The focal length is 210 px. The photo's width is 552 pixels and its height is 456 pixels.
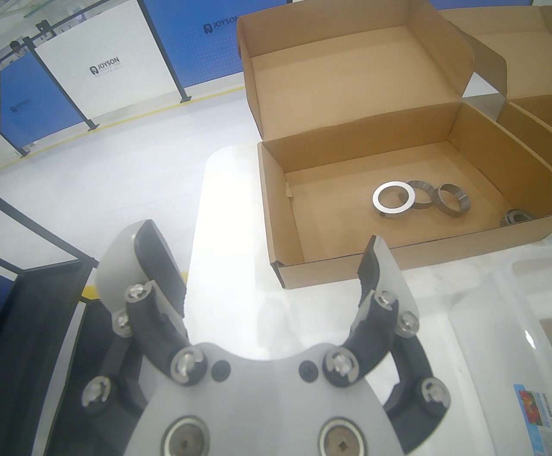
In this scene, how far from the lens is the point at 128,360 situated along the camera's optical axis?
0.232 ft

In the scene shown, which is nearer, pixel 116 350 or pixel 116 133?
pixel 116 350

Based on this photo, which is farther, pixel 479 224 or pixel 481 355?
pixel 479 224

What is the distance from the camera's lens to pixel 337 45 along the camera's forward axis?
35.6 centimetres

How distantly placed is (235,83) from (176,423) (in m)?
3.103

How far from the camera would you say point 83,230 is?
1512 millimetres

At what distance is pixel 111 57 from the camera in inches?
86.34

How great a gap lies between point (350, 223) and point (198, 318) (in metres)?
0.232

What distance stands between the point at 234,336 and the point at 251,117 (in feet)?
7.060

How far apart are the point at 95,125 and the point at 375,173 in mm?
3737

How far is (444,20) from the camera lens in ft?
0.896

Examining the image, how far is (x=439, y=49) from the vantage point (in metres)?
0.295

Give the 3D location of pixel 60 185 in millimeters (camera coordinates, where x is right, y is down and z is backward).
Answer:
(-2155, -446, -2016)

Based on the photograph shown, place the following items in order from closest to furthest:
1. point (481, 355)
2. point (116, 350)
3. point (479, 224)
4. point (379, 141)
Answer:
1. point (116, 350)
2. point (481, 355)
3. point (479, 224)
4. point (379, 141)

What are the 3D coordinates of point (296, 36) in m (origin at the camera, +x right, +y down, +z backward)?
(0.053, -0.352, -0.363)

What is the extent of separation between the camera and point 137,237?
87mm

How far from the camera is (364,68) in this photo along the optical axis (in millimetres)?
331

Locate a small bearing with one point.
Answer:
(514, 216)
